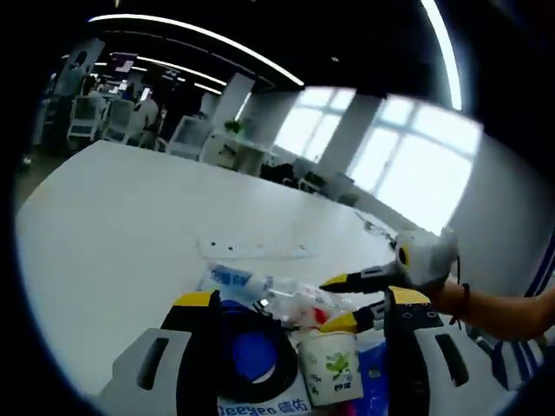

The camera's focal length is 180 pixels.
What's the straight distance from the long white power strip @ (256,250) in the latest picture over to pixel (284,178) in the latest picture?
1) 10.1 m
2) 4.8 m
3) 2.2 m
3) 2.2 m
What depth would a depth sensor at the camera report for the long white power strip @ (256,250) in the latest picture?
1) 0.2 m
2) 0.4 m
2) 0.4 m
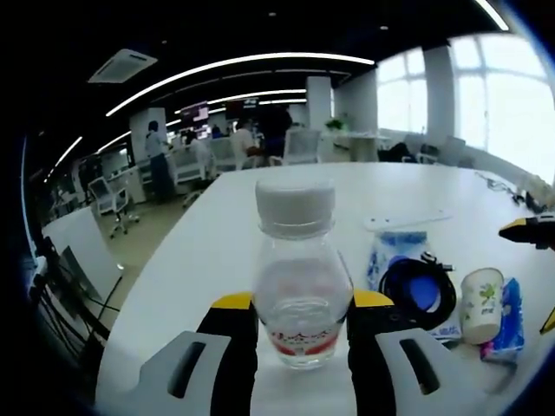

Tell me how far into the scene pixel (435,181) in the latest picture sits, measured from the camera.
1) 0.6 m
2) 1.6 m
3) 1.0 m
1) 0.6 m
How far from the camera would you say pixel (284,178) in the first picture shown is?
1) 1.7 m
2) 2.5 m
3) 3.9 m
2) 2.5 m
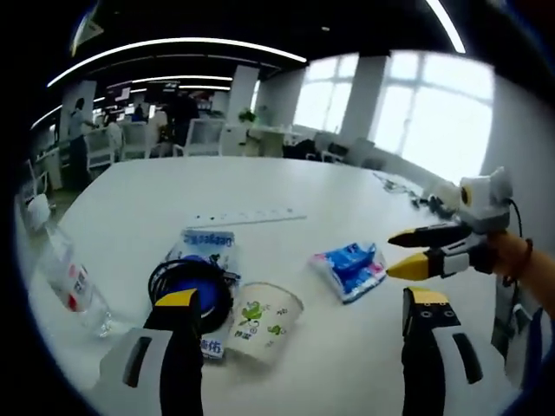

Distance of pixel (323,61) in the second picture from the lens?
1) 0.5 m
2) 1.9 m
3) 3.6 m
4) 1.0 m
3) 3.6 m
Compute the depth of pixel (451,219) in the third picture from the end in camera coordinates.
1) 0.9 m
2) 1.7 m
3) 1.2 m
2) 1.7 m
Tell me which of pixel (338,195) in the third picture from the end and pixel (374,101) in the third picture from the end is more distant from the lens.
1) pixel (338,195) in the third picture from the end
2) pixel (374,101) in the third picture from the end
2) pixel (374,101) in the third picture from the end
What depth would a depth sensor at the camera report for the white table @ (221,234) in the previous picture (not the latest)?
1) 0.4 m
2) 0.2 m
1) 0.4 m
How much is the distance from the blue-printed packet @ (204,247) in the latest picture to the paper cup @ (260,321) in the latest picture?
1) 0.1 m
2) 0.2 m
2) 0.2 m
